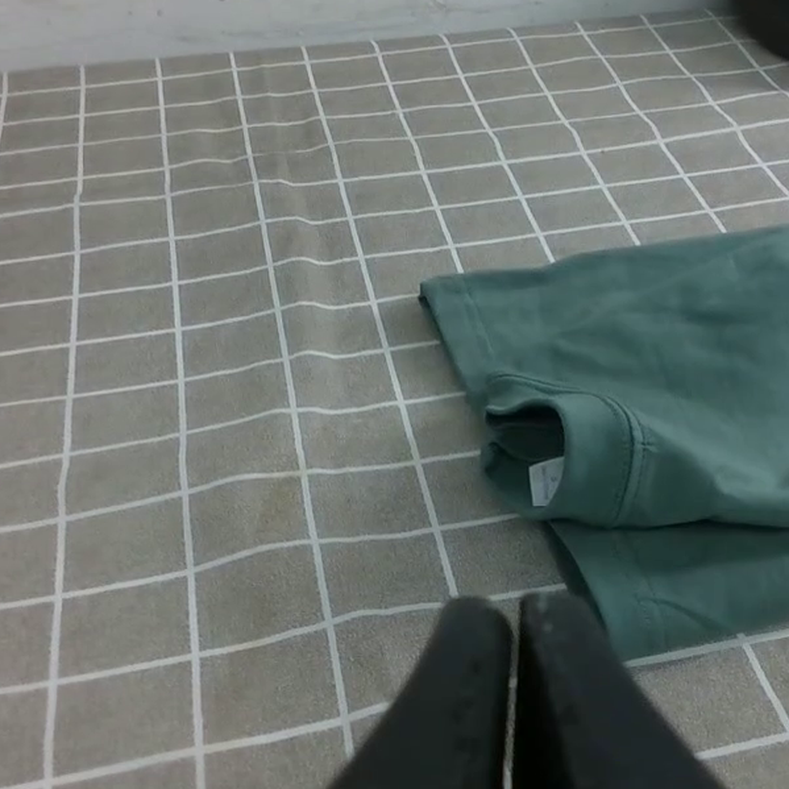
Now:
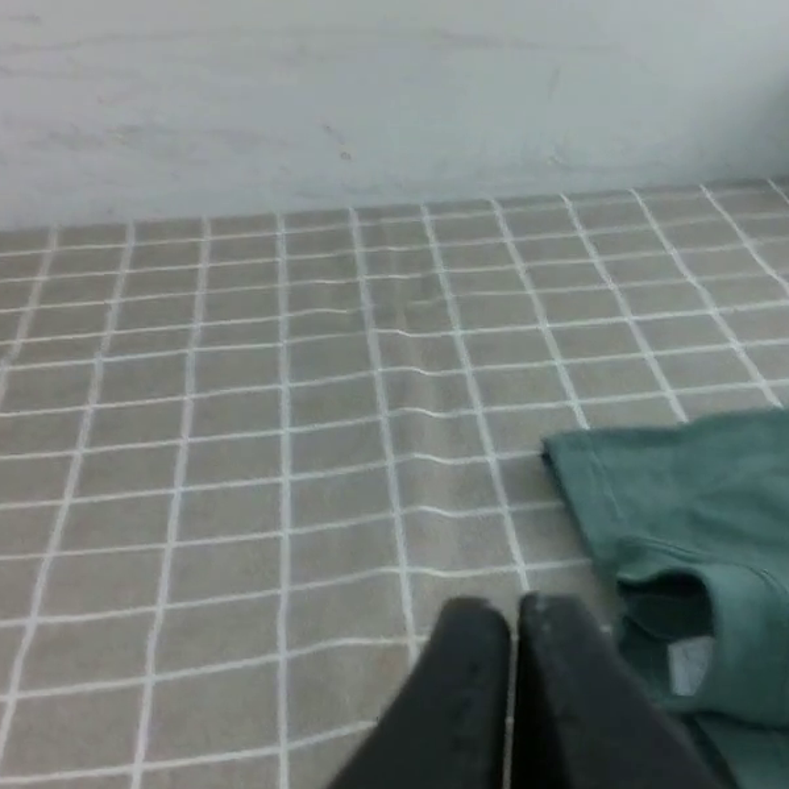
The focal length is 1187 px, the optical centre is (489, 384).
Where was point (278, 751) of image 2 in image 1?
[186, 574]
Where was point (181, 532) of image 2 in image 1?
[79, 384]
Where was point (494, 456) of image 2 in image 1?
[376, 301]
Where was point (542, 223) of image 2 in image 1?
[421, 66]
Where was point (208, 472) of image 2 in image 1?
[101, 325]
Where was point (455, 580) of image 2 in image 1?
[340, 417]
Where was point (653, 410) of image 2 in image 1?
[525, 251]
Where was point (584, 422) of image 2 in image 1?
[459, 265]
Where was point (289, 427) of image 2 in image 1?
[178, 279]
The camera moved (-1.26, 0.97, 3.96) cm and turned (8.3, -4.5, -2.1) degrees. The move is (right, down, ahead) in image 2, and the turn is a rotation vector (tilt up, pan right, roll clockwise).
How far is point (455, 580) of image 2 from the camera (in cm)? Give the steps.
In image 1: (340, 417)
Lens distortion: small
Corrected for the turn = (340, 417) rotated by (-8.3, 4.5, 2.1) degrees = (428, 586)
Parallax in x = 428 − 455 = -27 px
Pixels from centre = 428 − 489 = -61 px
Depth = (focal length × move right − pixels from centre × move ahead) ÷ parallax = (1187 × (-1.26) − (-61) × 3.96) ÷ (-27) = (-1495.62 − (-241.56)) ÷ (-27) = -1254.06 ÷ (-27) = 46.4 cm
